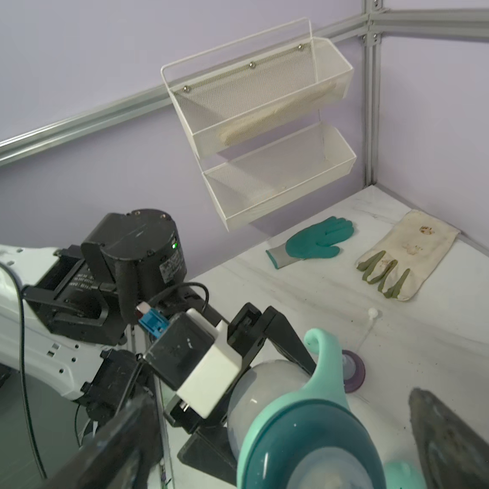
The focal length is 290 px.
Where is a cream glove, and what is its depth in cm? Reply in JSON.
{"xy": [399, 262], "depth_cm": 63.6}
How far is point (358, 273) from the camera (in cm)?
65.2
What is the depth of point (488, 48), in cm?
48.2
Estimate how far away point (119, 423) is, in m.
0.079
